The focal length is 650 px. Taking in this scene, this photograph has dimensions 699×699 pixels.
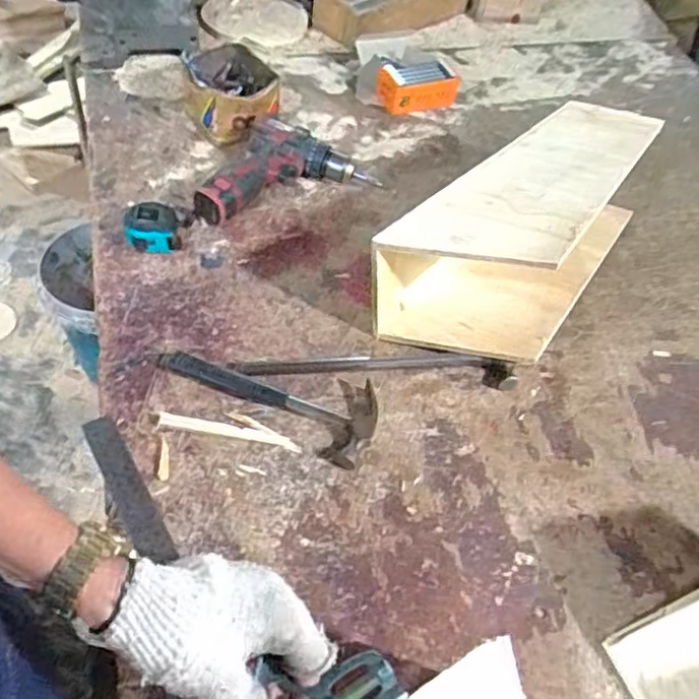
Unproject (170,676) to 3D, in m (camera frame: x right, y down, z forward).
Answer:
(-0.097, 0.177, 0.351)

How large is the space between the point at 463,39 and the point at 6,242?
1.274 meters

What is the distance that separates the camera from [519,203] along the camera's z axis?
664mm

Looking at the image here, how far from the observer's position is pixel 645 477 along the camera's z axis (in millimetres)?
658

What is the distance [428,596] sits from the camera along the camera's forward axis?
0.574 m

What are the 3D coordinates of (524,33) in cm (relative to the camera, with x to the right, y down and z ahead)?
(29.6, -53.5, 110.5)

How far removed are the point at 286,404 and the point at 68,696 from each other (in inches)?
12.36

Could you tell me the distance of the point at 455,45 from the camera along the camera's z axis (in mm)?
1083

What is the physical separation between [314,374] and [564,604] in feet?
1.066

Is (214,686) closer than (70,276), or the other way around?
(214,686)

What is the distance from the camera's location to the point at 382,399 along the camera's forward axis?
69.0cm

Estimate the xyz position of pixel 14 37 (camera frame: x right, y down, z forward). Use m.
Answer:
(-1.121, -1.046, 2.170)

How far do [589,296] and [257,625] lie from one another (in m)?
0.581

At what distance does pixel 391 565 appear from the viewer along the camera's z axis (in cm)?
58.7

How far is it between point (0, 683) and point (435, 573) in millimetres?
350

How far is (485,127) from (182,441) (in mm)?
642

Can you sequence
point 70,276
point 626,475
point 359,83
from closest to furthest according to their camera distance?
1. point 626,475
2. point 359,83
3. point 70,276

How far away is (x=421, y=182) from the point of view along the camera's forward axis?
0.893m

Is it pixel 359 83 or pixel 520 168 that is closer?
pixel 520 168

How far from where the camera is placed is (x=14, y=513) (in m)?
0.349

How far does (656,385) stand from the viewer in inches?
28.42

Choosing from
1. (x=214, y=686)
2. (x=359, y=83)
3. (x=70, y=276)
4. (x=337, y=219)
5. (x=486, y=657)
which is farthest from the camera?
(x=70, y=276)

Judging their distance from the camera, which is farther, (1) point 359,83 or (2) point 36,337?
(2) point 36,337
